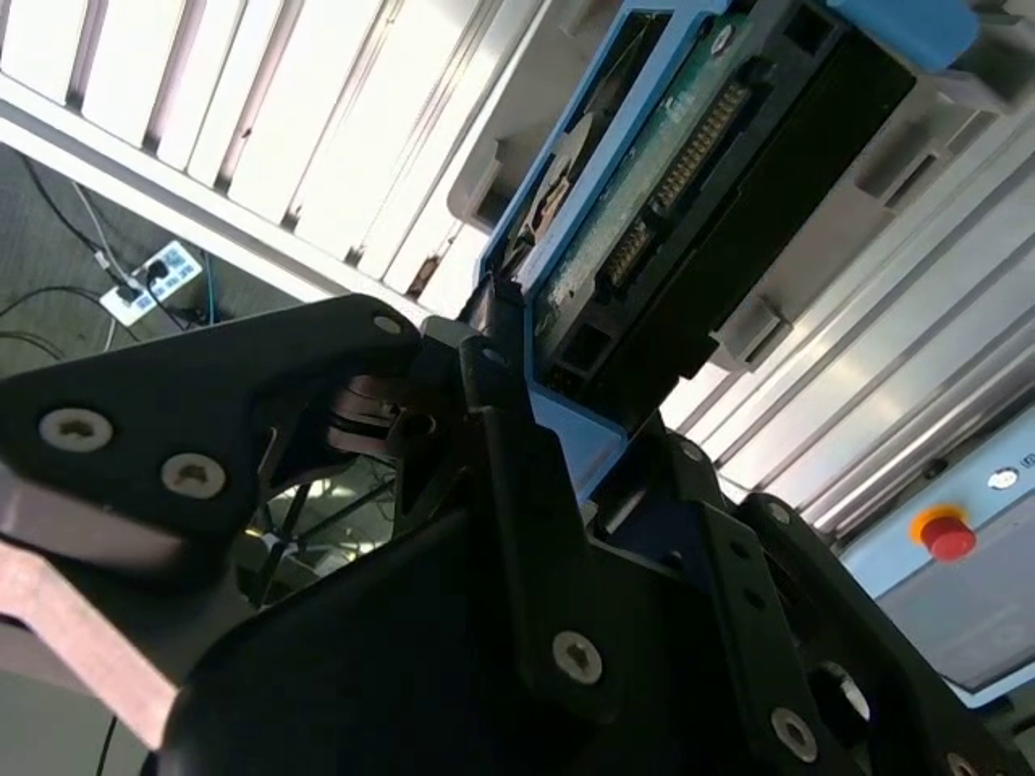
the red button at (946,537) how wide Answer: 1.1 inches.
Give the depth of the red button at (946,537) relative to the camera. Answer: 16.2 inches.
